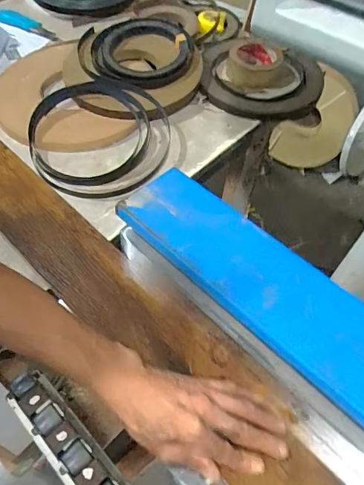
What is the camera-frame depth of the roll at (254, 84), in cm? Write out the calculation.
Edge pixels: (202, 70), (322, 91)
Physical size across the line of sight ≈ 23.3 cm
Size in pixels = √((322 - 202)² + (91 - 70)²) = 122 px
Focal length ≈ 420 px
Depth = focal length · physical size / size in pixels = 420 · 23.3 / 122 = 80.2 cm
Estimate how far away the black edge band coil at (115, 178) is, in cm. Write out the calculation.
Edge pixels: (27, 138), (170, 138)
Physical size across the line of sight ≈ 23.8 cm
Size in pixels = 170 - 27 = 143 px
Depth = focal length · physical size / size in pixels = 420 · 23.8 / 143 = 69.9 cm
